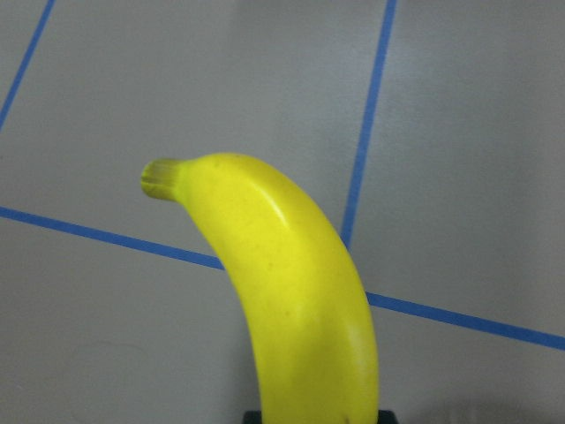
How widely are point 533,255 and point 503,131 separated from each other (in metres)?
0.117

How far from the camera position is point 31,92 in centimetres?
50.4

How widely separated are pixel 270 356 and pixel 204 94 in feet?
1.251

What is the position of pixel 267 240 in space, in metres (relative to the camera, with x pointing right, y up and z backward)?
(-0.005, -0.009, -0.126)

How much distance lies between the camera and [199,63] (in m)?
0.466

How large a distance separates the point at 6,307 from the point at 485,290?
18.95 inches

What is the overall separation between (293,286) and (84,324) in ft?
1.217

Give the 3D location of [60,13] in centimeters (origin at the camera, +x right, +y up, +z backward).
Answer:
(-28.9, 25.6, -52.6)

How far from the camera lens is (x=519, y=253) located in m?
0.351

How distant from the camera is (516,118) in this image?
1.246 ft

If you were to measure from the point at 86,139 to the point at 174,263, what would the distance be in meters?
0.189

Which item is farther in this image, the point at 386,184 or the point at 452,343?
the point at 386,184

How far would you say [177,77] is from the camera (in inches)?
18.37

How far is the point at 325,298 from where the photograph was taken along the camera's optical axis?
0.119 m

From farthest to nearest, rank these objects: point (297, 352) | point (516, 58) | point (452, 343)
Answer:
point (516, 58) → point (452, 343) → point (297, 352)

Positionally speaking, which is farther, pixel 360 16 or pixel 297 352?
pixel 360 16

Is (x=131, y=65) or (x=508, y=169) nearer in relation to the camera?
(x=508, y=169)

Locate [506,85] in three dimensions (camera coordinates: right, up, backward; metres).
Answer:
(0.214, 0.120, -0.390)

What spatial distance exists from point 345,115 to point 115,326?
1.033 ft

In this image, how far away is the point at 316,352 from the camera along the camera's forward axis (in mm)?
117

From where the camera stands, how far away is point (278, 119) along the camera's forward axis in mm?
429

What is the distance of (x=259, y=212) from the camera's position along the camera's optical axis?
0.129m

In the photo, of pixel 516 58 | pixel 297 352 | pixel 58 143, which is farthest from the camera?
pixel 58 143
